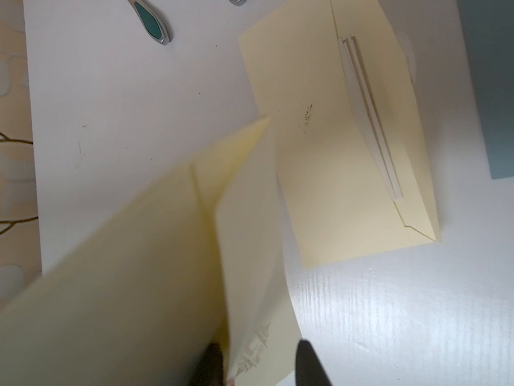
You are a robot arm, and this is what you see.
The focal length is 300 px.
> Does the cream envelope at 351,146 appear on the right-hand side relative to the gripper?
Yes
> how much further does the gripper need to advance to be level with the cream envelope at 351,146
6.9 inches ahead.
